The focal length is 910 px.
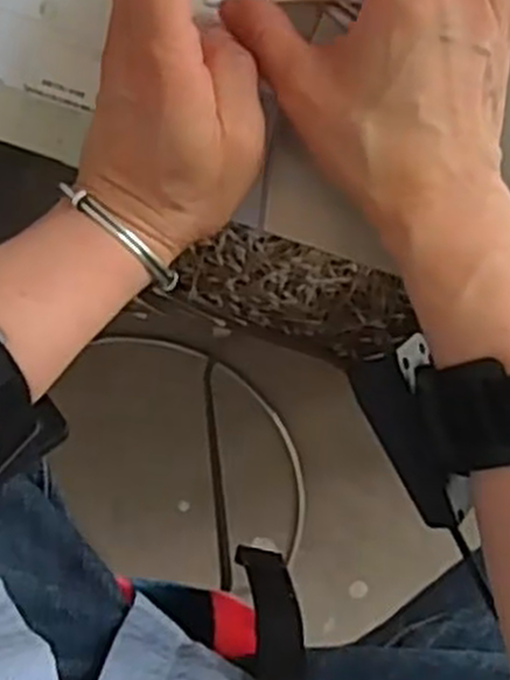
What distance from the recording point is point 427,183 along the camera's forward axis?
317 mm

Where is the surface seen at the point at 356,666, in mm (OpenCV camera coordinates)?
(46, 148, 439)

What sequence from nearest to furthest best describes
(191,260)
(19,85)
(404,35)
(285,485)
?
(404,35) < (19,85) < (191,260) < (285,485)

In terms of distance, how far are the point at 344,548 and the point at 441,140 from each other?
67.3 centimetres

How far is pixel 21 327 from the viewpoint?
31.2 cm

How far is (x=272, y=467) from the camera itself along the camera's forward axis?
0.930 metres

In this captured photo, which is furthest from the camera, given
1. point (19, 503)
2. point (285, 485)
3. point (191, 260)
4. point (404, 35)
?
point (285, 485)

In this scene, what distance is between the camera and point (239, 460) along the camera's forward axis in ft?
3.046

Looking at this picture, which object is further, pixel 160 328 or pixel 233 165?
pixel 160 328

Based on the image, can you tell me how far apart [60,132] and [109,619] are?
0.220 metres

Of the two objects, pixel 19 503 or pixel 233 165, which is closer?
pixel 233 165

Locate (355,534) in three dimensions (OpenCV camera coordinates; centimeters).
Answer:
(9.8, 18.9, 92.8)

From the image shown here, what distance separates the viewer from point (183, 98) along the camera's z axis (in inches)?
12.20

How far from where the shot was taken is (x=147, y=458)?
0.910 meters

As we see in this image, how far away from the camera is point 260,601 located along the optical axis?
0.460m

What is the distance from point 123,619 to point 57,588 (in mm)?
36

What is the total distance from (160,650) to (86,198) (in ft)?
0.668

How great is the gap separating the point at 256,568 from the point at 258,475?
444mm

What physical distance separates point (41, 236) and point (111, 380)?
0.573 meters

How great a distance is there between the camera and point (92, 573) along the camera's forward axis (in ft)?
1.442

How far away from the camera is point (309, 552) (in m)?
0.935

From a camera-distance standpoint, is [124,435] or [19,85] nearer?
[19,85]

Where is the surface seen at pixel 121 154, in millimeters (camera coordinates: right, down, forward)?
(-50, -69, 332)
